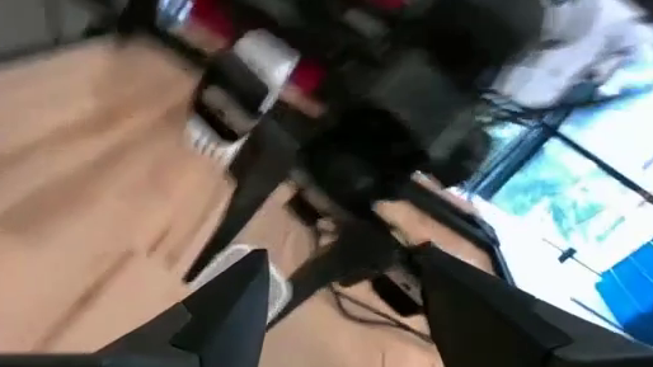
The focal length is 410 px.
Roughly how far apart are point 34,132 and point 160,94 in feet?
0.650

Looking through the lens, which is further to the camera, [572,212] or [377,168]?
[572,212]

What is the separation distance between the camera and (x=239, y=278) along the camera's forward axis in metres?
0.083

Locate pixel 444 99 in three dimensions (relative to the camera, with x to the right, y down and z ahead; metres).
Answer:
(0.051, -0.037, 0.184)

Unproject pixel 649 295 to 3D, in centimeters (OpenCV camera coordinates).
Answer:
(266.6, 92.5, 345.5)

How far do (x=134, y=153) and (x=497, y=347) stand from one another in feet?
1.431

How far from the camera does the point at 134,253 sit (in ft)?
1.106

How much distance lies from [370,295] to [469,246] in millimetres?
338

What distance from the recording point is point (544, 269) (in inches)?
139.12

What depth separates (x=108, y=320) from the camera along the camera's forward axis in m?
0.282

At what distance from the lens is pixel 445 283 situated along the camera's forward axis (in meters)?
0.090

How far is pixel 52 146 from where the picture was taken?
375 mm

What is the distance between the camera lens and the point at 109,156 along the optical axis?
0.408 metres

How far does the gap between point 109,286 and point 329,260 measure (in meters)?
0.200

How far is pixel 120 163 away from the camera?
1.343ft

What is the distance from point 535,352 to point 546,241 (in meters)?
4.438

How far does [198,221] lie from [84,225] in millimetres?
106

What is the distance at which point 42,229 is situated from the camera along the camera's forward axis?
0.307 meters

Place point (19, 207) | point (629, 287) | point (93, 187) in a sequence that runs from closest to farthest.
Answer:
point (19, 207) → point (93, 187) → point (629, 287)

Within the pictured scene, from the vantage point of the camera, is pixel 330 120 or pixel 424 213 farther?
pixel 424 213

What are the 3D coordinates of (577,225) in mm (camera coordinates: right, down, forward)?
(2302, 387, 3851)

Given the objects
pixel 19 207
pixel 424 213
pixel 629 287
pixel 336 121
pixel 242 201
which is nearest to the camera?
pixel 242 201
